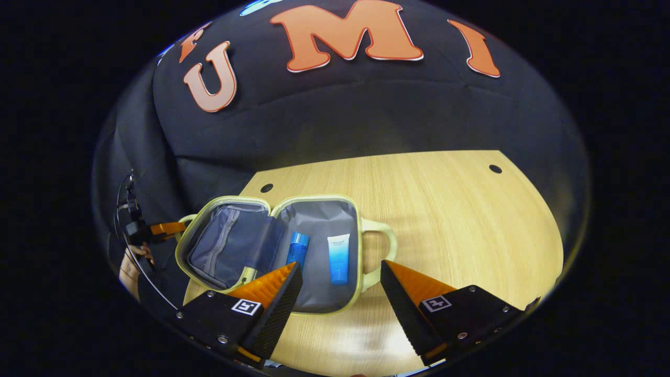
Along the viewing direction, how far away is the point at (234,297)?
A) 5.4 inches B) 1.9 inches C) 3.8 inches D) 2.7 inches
D) 2.7 inches
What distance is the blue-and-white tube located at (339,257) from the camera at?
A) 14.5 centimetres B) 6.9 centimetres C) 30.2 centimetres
C) 30.2 centimetres
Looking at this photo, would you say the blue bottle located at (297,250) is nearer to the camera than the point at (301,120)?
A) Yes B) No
A) Yes
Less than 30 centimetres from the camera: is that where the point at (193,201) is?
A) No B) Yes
A) No
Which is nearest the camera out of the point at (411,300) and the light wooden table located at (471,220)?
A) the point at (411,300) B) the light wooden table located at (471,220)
A) the point at (411,300)
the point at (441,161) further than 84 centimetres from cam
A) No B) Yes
A) No
